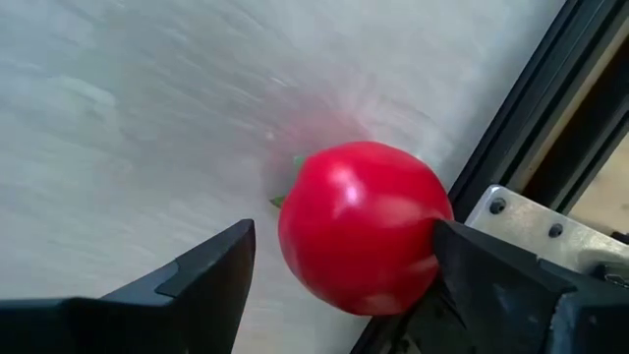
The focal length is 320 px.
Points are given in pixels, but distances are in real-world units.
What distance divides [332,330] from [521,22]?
203 millimetres

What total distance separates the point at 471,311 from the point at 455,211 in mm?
105

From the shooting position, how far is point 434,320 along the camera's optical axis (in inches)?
6.49

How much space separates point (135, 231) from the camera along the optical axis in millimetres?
148

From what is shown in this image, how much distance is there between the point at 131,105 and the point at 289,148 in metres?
0.068

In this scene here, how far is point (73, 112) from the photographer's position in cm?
12.4

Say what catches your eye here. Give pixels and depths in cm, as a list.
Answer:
- red tomato [363, 226]: 10.9 cm
- black frame rail [550, 108]: 16.7 cm

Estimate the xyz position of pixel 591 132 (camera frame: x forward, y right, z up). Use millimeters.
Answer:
(181, 156, 26)

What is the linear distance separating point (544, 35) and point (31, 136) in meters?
0.240

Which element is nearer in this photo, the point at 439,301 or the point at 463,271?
the point at 463,271

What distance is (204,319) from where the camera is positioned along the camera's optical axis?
0.069 meters

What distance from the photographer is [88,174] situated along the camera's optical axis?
0.134 metres

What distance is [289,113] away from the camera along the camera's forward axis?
0.146 metres

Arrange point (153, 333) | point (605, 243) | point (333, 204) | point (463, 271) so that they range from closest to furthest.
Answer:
point (153, 333) < point (463, 271) < point (333, 204) < point (605, 243)

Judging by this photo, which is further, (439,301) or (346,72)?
(439,301)

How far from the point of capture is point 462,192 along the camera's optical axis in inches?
7.15

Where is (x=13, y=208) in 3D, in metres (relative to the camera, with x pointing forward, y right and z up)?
(0.131, -0.127, -0.013)

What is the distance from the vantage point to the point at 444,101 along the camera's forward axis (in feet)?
0.536
